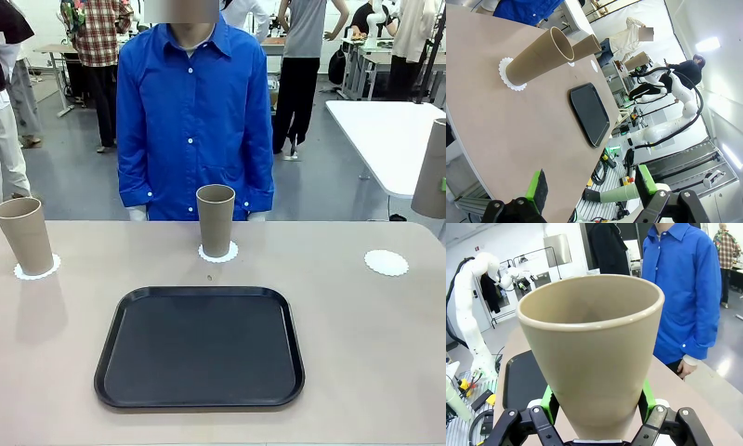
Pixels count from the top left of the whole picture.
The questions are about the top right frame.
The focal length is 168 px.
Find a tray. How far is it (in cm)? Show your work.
Position in the image: (588, 112)
Edges: (578, 86), (603, 139)
Span in pixels = √((603 − 578)² + (139 − 86)²) = 59 px
Physical span ≈ 26.4 cm
Depth = focal length × physical span ÷ span in pixels = 168 × 26.4 ÷ 59 = 75.2 cm
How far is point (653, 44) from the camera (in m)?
3.081
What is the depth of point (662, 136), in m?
1.067
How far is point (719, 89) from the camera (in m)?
2.825
